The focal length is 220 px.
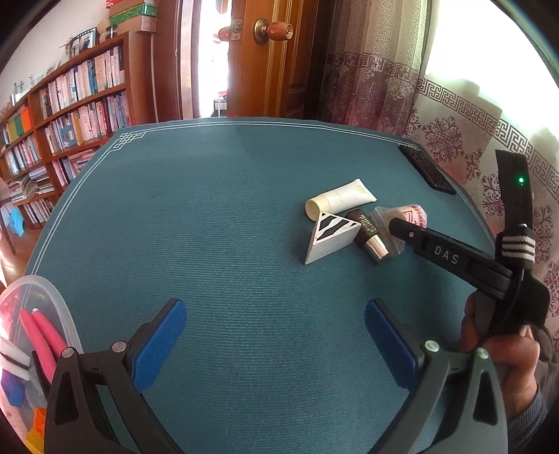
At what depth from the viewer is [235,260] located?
0.183 metres

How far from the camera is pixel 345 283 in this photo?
17.7 centimetres

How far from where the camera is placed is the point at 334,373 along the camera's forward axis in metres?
0.127

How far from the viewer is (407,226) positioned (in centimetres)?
17.1

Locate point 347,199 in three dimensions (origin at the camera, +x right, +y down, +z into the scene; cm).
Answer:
(7.9, -4.3, 22.4)

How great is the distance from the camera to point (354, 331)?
0.149m

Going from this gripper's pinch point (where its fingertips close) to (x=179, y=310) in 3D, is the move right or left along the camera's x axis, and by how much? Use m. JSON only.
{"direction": "left", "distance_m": 0.050}

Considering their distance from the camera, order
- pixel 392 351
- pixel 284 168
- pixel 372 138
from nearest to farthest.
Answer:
pixel 392 351 < pixel 284 168 < pixel 372 138

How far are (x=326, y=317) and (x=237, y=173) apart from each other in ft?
0.666

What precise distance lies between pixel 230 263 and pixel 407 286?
170 millimetres

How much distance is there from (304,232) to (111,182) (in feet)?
0.932

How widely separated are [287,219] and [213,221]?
0.076m

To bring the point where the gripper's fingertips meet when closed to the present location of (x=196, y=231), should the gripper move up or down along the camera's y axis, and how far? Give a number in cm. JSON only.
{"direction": "up", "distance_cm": 4.2}

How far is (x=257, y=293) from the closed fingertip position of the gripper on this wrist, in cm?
3.8

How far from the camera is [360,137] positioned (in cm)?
41.0

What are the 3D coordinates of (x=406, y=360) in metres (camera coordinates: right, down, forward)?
(0.050, 0.046, 0.060)

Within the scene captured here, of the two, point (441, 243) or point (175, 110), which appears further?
point (175, 110)

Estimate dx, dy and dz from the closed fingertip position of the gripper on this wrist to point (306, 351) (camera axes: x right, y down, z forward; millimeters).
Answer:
(23, 46, 8)

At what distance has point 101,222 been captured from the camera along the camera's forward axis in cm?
19.3

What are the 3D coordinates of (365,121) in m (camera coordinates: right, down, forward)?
(0.259, -0.335, 0.507)

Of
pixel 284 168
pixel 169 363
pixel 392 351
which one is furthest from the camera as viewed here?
pixel 284 168

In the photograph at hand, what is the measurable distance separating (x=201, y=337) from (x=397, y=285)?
178mm

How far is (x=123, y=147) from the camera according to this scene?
1.016 ft

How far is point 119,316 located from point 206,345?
8.0cm

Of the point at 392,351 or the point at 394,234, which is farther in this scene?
the point at 394,234

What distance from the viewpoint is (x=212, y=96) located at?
2.331m

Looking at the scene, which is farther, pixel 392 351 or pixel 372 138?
pixel 372 138
